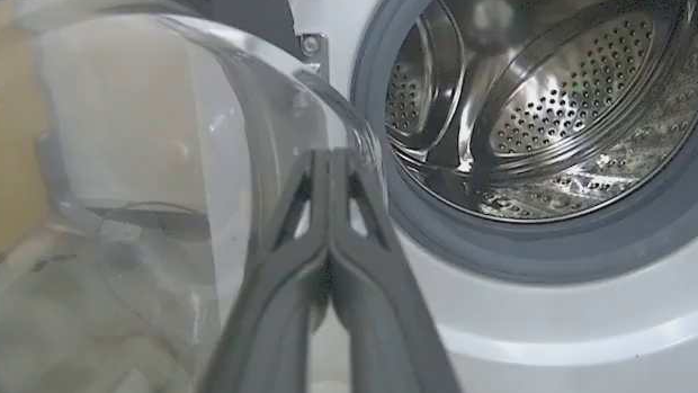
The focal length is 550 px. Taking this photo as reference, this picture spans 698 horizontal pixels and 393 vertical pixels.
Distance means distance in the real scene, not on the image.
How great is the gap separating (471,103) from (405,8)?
446mm

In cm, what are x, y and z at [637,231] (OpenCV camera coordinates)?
(25.5, 3.1, 49.6)

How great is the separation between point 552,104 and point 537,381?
1.342 feet

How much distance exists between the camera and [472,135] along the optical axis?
85.6 cm

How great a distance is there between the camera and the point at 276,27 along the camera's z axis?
1.059 ft

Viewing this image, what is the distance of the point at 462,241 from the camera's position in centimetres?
51.5

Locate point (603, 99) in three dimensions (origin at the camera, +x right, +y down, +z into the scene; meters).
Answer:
(0.349, -0.133, 0.749)

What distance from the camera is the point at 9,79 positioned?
174 millimetres

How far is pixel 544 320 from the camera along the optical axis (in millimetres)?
543

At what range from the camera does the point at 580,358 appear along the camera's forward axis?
542 millimetres

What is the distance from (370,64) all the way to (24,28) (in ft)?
0.954

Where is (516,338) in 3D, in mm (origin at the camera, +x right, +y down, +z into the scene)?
(161, 136, 555)

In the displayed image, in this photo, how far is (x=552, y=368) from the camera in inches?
21.61

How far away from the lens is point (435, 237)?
51.2 cm

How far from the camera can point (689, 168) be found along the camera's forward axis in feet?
1.582
